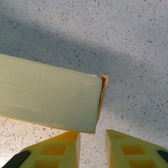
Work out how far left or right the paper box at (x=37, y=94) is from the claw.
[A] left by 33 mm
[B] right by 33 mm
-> A
